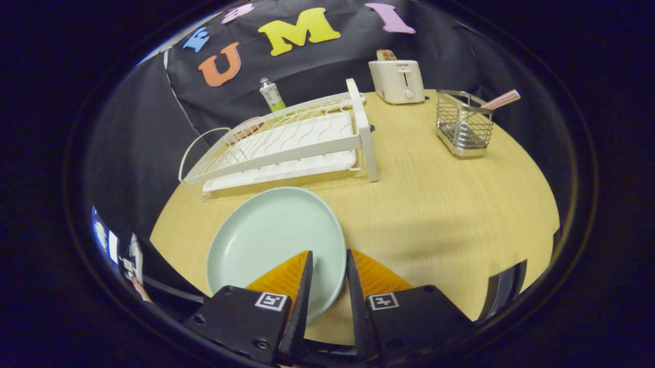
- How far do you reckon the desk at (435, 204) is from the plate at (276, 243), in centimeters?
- Looks like 19.3 cm.
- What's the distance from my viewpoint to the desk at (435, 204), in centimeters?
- 16.4 cm or so.
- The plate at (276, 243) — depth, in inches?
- Its depth is about 7.0 in.
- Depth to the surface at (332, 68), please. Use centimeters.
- Roughly 55.0 cm from the viewpoint.
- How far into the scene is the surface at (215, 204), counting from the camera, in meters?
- Close to 0.278 m.
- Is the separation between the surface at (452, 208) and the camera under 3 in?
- No.
